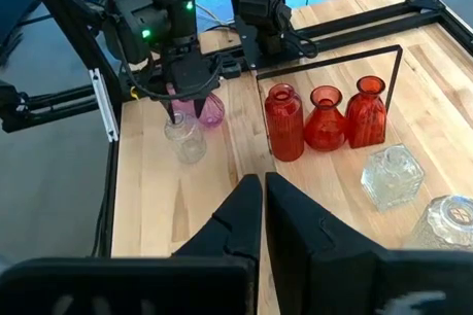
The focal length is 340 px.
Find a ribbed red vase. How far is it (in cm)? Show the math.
Location: (365, 109)
Edge pixels: (346, 112), (385, 112)
Size in the image = 385 - 346 = 39 px
Actual size ~ 5.3 cm
Distance = focal length * actual size / size in the image = 340 * 5.3 / 39 = 46.2 cm
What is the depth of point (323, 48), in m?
0.737
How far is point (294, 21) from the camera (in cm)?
82.6
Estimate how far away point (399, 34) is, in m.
0.723
